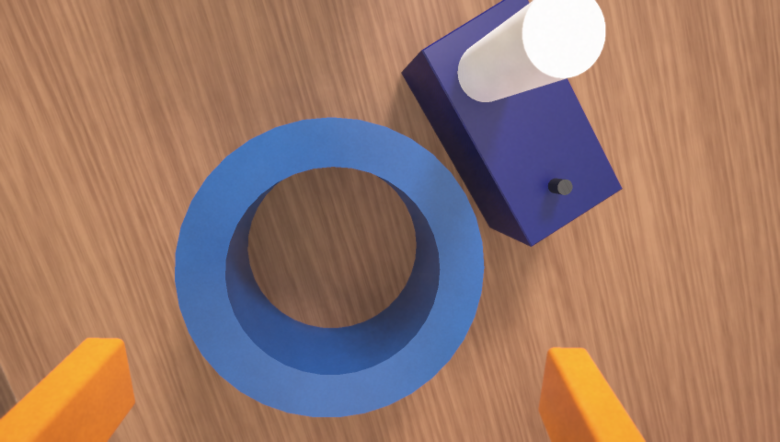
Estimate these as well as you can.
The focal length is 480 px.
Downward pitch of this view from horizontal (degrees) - 79 degrees
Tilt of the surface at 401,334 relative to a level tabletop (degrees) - 90 degrees
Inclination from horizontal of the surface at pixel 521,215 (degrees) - 1 degree
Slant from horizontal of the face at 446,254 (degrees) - 0 degrees
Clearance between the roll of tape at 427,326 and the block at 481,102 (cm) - 1cm
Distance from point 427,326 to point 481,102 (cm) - 8cm
